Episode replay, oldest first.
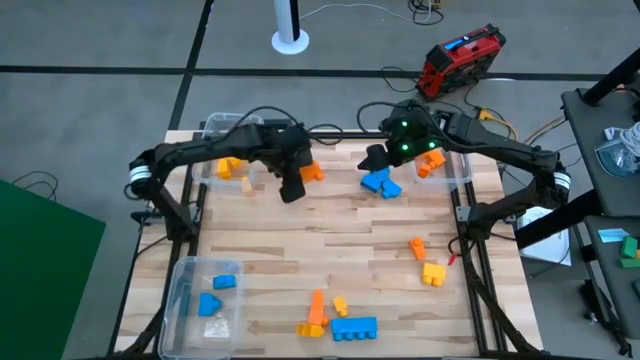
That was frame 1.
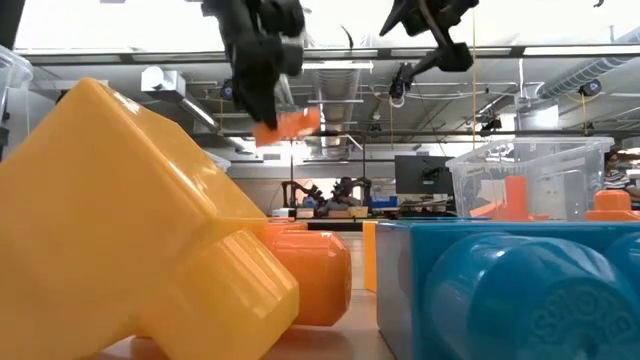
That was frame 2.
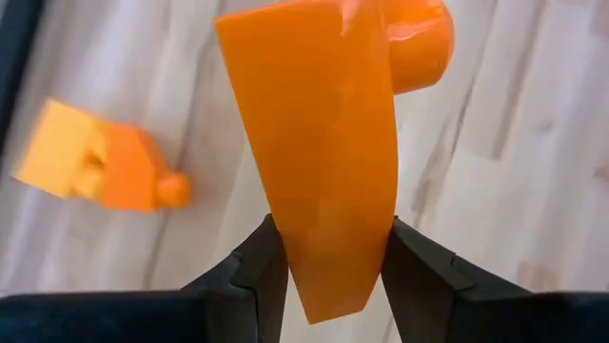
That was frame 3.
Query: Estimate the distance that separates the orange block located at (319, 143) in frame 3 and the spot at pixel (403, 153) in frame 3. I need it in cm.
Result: About 20.6 centimeters apart.
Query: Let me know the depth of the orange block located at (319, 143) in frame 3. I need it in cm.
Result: Maybe 7.9 centimeters.
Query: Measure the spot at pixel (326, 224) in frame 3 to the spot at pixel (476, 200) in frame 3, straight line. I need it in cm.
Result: Best guess: 23.3 centimeters.
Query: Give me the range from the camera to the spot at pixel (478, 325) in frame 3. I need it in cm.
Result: 5.2 centimeters or so.
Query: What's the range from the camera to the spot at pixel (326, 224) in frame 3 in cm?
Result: Roughly 8.9 centimeters.
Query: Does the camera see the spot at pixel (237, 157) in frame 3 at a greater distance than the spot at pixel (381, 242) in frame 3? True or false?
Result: true
